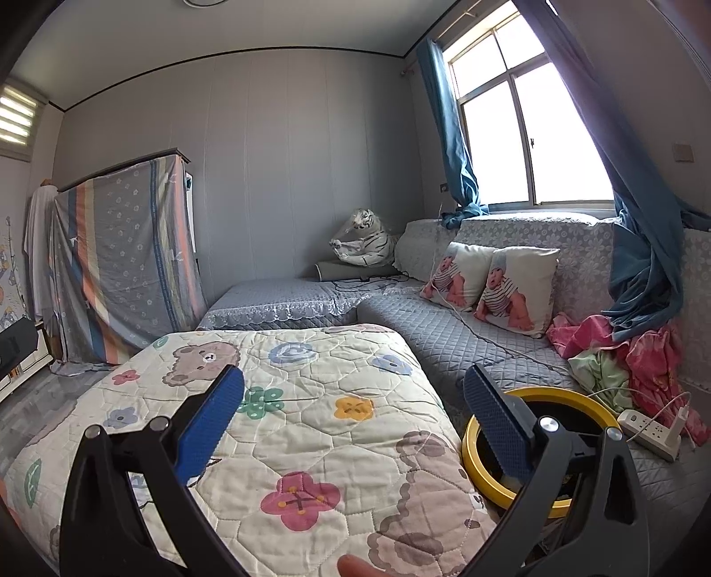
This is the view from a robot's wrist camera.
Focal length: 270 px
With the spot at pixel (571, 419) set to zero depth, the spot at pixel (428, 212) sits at 2.32 m.
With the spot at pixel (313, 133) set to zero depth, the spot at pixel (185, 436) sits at -2.22 m.
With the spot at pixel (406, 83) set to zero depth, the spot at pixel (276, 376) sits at -1.91 m.
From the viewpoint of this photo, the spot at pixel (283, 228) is 2.39 m away.
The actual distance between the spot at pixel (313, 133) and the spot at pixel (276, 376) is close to 2.44 m.
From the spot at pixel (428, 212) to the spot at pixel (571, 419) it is 2.55 m.
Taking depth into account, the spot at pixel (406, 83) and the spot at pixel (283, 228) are 2.16 m apart.
